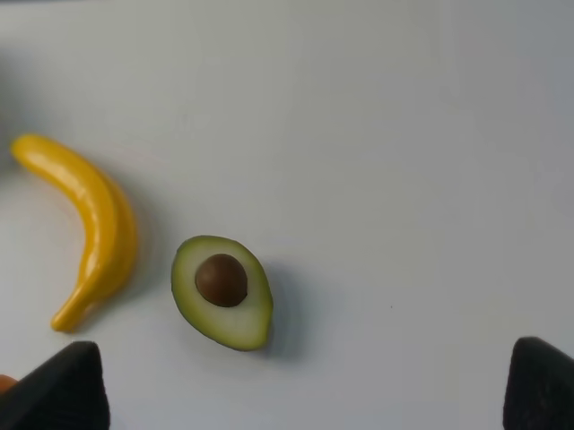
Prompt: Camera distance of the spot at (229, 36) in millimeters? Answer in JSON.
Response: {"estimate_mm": 540}

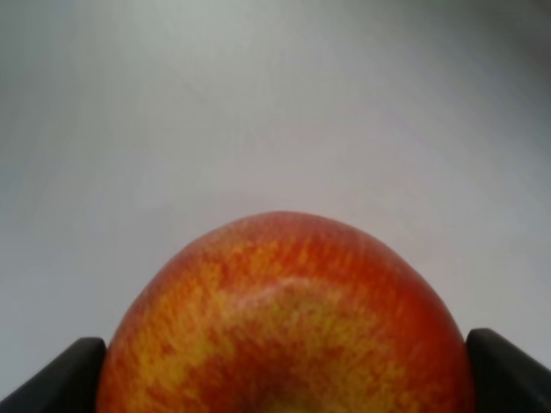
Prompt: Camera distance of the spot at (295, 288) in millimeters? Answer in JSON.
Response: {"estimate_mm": 95}

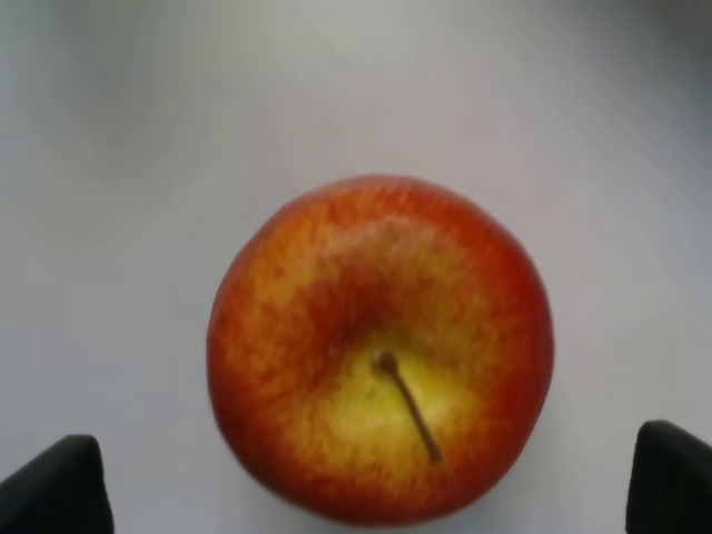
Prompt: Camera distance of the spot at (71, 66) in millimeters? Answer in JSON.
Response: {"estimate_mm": 187}

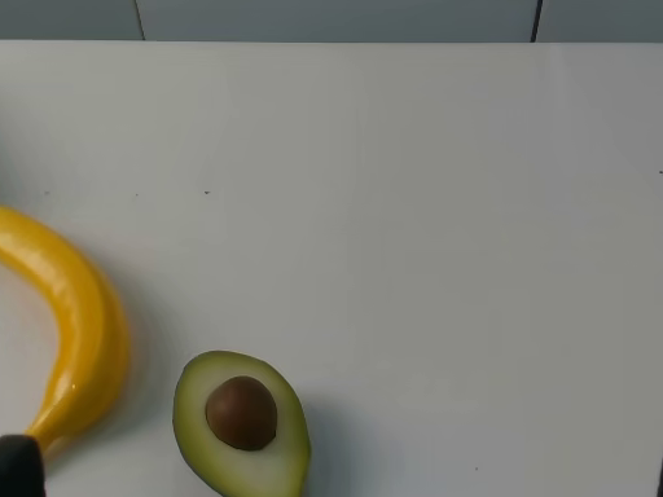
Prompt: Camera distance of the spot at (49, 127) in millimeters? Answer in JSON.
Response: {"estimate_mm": 563}

